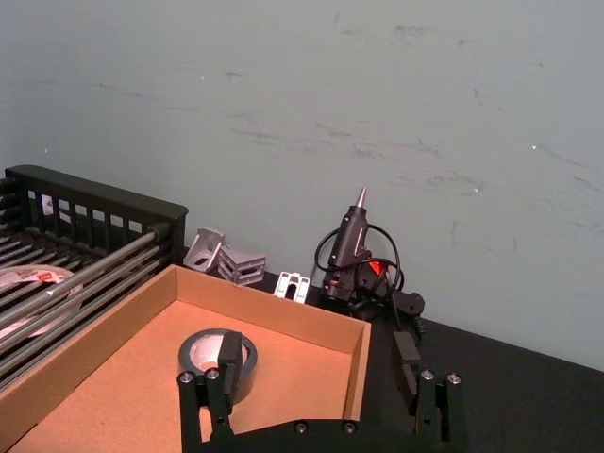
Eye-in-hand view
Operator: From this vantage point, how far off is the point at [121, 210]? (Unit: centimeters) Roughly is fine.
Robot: 37 centimeters
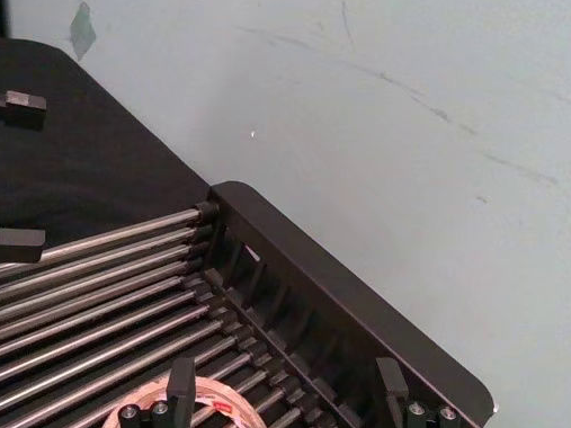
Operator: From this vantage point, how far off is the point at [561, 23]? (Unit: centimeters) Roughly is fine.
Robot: 26 centimeters
